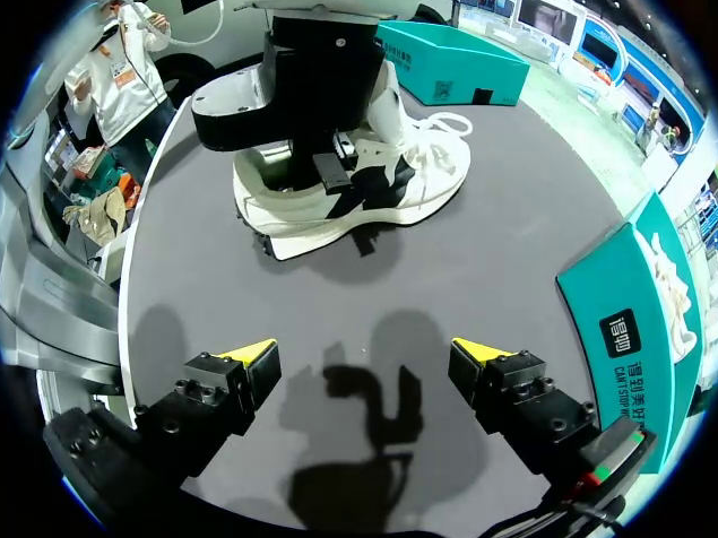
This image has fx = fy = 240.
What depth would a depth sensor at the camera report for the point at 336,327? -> About 234 mm.
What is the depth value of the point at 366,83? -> 111 mm from the camera.
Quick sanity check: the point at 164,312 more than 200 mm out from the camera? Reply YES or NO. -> YES.
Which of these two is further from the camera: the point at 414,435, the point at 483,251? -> The point at 483,251, I'd say.
